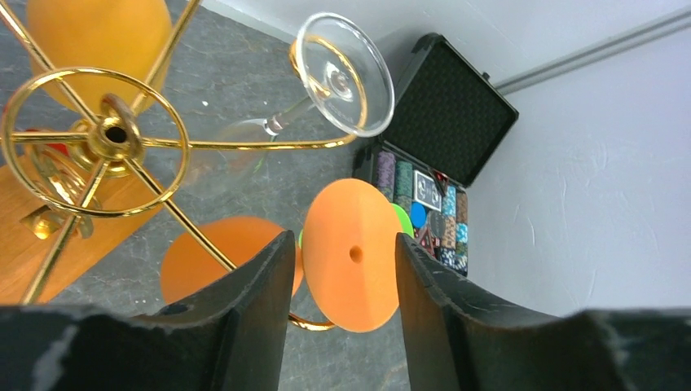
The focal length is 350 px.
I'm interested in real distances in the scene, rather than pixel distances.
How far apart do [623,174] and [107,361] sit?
856mm

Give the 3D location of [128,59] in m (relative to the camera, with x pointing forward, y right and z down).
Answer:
(0.208, -0.133, -0.082)

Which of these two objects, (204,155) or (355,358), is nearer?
(204,155)

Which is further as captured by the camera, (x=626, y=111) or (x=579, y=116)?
(x=579, y=116)

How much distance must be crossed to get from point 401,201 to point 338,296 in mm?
498

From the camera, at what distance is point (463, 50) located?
0.715m

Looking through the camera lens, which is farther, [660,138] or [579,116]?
[579,116]

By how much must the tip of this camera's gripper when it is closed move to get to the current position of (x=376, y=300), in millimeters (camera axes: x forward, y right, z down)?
(25, 15, 33)

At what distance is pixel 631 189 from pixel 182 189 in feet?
2.586

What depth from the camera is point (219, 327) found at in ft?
0.198

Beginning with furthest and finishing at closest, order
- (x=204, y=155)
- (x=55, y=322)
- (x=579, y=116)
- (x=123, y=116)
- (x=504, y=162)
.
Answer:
(x=504, y=162)
(x=579, y=116)
(x=204, y=155)
(x=123, y=116)
(x=55, y=322)

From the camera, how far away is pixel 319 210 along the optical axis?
0.162 m

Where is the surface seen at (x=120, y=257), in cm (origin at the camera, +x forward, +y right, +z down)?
(39.1, -25.9, 6.7)

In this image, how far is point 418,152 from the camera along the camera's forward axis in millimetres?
711

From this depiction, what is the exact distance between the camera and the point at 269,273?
0.100m

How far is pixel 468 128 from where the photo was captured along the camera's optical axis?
29.42 inches

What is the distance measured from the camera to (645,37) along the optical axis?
26.30 inches

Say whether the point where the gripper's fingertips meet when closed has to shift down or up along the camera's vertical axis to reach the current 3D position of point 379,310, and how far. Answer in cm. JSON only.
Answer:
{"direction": "down", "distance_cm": 3.8}

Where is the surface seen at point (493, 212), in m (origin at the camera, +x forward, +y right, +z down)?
(0.869, 0.352, 0.038)

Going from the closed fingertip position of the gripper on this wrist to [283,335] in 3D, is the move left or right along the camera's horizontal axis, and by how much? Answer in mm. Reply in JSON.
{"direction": "left", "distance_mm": 21}

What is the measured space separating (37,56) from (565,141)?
866mm

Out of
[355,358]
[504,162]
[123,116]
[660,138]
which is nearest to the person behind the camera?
[123,116]

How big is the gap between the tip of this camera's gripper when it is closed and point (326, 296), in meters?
0.028

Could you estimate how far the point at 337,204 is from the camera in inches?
6.75

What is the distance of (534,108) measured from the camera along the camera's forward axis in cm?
81.6

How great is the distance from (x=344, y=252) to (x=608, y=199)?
74.0cm

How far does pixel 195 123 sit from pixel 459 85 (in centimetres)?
48.1
